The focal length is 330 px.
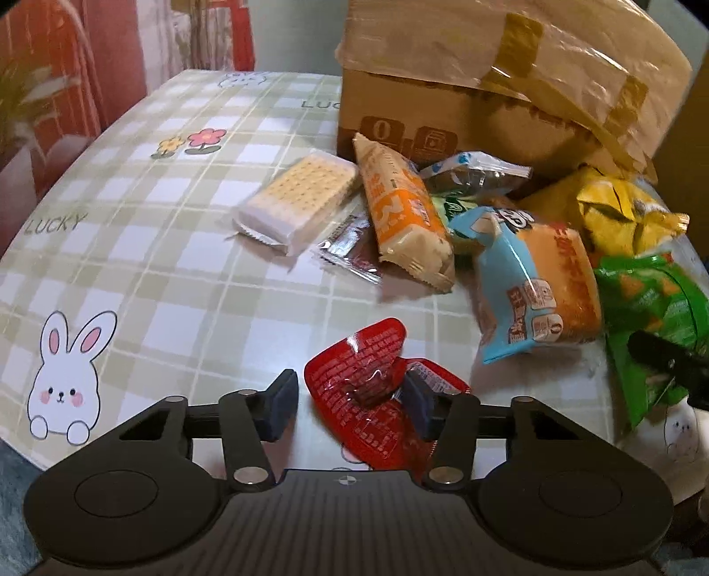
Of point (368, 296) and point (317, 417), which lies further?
point (368, 296)

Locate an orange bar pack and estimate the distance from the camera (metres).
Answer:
(403, 208), 0.189 metres

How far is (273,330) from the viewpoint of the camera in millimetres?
184

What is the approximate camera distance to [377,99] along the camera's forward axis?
0.216m

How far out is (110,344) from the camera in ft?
0.546

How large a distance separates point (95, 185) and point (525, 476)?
0.378 meters

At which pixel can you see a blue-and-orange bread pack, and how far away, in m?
(536,288), 0.152 m

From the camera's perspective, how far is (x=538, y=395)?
0.173 meters

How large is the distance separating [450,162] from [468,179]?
0.057 feet

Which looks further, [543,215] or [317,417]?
[543,215]

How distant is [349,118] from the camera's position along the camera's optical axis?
0.771 ft

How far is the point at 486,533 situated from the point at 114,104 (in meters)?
0.588

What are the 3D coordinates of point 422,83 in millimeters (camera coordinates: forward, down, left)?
(200, -157, -53)

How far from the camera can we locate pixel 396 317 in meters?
0.196

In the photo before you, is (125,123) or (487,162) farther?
(125,123)

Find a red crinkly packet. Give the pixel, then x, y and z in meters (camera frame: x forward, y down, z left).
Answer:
(368, 390), at (0.155, 0.043, -0.009)

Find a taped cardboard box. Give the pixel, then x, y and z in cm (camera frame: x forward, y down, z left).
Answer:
(465, 102), at (20.5, -14.8, -8.7)

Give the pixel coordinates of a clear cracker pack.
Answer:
(301, 199)

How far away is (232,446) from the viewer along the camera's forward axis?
71 mm

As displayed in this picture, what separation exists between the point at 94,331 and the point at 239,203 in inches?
5.63

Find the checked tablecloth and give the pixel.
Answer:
(177,274)

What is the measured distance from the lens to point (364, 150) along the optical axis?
23.4 centimetres

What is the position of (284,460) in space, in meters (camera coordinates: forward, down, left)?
(0.146, 0.078, 0.031)
